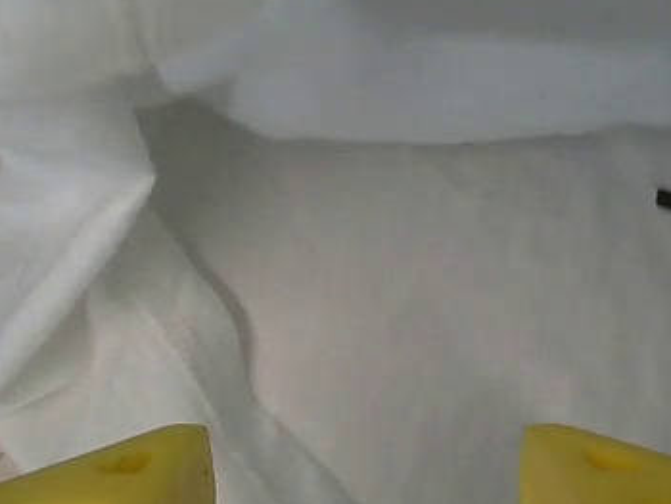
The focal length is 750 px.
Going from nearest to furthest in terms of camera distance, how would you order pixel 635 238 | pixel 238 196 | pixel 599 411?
1. pixel 599 411
2. pixel 635 238
3. pixel 238 196

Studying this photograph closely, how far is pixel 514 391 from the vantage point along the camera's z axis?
194 millimetres

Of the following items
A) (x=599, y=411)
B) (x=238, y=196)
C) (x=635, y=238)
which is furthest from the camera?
(x=238, y=196)

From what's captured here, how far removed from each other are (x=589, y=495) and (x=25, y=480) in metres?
0.06

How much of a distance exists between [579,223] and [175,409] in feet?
0.40

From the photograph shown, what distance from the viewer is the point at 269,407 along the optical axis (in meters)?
0.20

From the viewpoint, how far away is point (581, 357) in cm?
19.5

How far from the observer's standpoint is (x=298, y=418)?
0.20 meters

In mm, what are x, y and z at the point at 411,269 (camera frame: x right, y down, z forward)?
(21, 5, 213)

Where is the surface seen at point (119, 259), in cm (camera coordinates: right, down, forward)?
(-6.4, 0.2, 22.7)

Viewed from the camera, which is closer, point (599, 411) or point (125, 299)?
point (599, 411)

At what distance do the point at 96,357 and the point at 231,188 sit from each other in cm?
6.3

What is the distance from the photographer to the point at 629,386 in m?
0.19

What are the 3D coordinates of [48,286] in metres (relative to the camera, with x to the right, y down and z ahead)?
(-0.071, 0.008, 0.188)

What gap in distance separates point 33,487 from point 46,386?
14.1 cm

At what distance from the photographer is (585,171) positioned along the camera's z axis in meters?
0.22

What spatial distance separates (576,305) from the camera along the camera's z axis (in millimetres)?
202

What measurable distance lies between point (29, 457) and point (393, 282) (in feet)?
0.35

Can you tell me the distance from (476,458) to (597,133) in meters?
0.11

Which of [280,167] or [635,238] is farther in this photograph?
[280,167]

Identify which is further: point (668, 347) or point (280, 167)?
point (280, 167)

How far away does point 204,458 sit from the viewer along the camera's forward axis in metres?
0.09

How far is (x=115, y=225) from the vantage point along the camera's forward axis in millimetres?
178
